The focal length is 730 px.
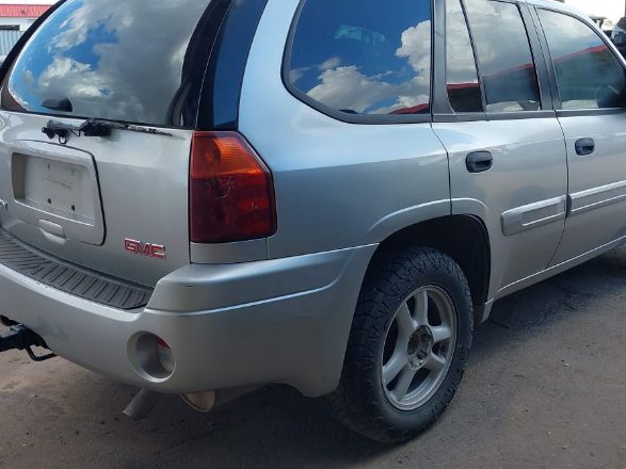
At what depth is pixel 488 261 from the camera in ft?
11.0

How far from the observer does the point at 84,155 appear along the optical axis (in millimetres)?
2675

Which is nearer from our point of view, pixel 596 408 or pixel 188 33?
pixel 188 33

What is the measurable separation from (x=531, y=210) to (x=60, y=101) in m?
2.19

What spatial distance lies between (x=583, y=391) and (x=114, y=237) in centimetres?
234

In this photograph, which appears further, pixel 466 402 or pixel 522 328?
pixel 522 328

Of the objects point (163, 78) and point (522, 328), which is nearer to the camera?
point (163, 78)

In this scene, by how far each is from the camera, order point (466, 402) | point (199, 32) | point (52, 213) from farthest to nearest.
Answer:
point (466, 402), point (52, 213), point (199, 32)

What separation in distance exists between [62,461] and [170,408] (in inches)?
22.2

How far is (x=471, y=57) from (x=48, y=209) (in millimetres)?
1965

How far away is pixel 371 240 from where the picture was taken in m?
2.68

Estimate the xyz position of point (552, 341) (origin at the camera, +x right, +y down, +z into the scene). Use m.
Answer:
(1.36, 0.61, 4.11)

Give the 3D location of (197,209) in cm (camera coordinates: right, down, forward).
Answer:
(-36, -8, 233)

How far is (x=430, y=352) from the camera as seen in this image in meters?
3.16

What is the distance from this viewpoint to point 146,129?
97.6 inches

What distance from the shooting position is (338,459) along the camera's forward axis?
119 inches

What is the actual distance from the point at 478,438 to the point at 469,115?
141 centimetres

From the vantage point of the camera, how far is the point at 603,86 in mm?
4225

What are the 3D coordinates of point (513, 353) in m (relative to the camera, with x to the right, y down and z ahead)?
(1.09, 0.65, 3.97)

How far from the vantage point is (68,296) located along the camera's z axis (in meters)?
2.65

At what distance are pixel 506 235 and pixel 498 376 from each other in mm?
787

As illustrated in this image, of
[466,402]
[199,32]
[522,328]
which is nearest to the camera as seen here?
[199,32]

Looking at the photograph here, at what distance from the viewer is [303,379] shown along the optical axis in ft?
8.54
